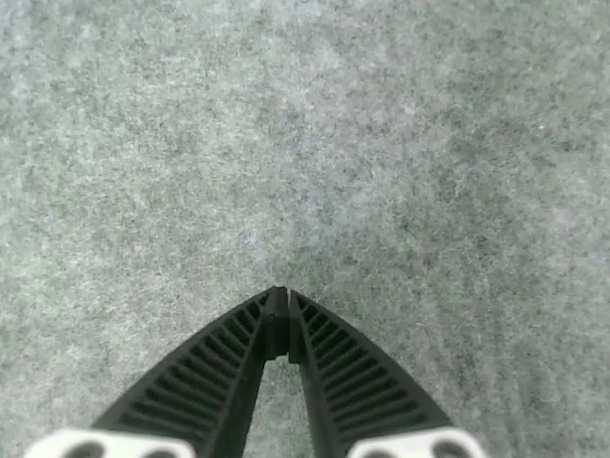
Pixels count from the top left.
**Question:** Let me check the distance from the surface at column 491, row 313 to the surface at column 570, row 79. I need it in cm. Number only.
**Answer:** 7.5

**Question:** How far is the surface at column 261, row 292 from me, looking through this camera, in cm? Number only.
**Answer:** 12.3

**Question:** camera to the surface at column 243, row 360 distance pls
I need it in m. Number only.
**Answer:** 0.099

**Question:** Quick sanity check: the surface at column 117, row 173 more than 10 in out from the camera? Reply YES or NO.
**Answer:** NO

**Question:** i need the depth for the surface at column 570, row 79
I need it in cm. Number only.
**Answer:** 13.4

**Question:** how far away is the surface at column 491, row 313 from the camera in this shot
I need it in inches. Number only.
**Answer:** 5.0

